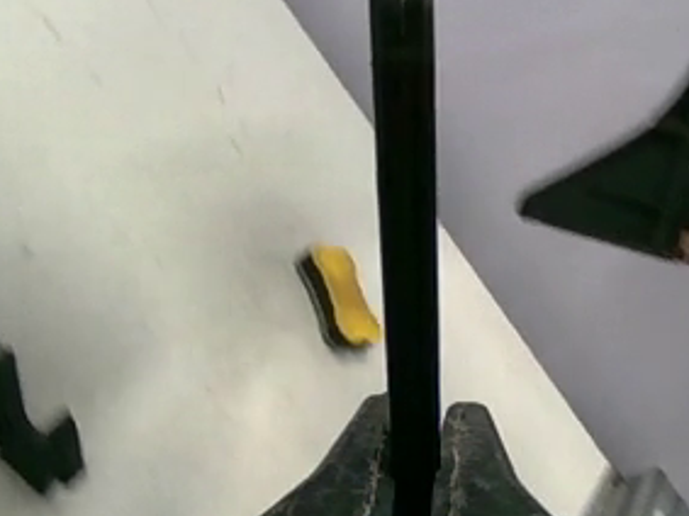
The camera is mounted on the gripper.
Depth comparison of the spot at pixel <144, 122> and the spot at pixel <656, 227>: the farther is the spot at pixel <144, 122>.
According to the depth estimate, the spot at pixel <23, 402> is 41.2 centimetres from the camera.
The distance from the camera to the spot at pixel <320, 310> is 62.5 centimetres.
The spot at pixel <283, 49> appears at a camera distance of 78.7 centimetres.
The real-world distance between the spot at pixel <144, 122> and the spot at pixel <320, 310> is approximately 15.8 centimetres.
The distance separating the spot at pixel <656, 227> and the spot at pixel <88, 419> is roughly 28.5 centimetres.
